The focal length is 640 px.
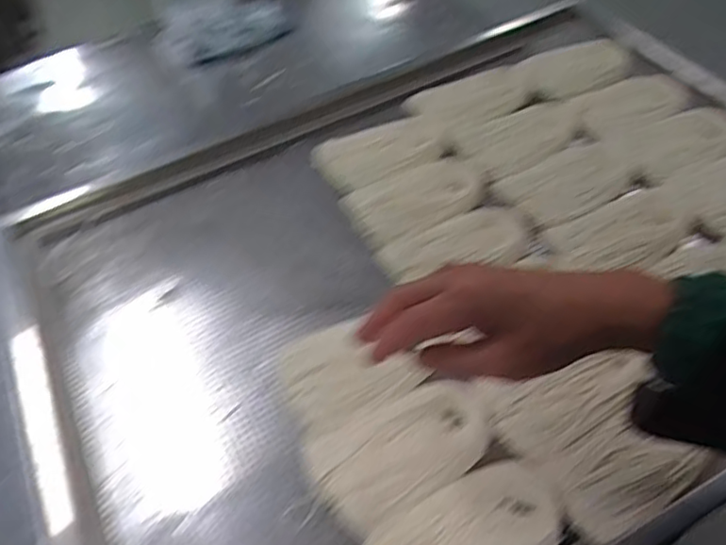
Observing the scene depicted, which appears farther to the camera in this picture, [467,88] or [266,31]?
[266,31]

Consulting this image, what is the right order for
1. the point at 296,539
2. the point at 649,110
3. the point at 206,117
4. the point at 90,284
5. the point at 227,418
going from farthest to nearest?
the point at 206,117
the point at 649,110
the point at 90,284
the point at 227,418
the point at 296,539

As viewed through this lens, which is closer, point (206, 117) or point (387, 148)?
point (387, 148)

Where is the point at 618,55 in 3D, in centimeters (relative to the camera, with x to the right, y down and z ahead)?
(33.4, -28.4, 83.9)

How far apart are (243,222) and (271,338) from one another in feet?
0.57

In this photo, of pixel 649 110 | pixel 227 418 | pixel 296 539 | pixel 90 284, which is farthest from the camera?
pixel 649 110

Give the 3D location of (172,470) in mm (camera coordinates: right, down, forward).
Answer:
(-159, 165, 534)

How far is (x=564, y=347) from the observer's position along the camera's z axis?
36.8 cm

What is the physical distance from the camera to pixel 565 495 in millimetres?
474

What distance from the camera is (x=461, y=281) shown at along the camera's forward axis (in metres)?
0.38

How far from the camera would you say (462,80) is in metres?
0.81

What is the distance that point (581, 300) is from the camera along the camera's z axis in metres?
0.36

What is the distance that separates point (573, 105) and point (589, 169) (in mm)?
104

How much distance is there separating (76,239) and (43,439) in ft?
0.77

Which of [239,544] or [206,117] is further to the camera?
[206,117]

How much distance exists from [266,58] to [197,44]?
103 mm

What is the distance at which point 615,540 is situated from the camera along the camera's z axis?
0.45 metres

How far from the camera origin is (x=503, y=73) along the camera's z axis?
2.639 ft

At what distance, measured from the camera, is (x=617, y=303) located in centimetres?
35.6

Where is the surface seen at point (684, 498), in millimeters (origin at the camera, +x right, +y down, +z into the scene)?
(230, 161, 458)

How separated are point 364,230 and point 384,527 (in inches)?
11.80

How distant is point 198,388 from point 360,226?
0.23 meters

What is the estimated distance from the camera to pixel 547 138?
741 mm
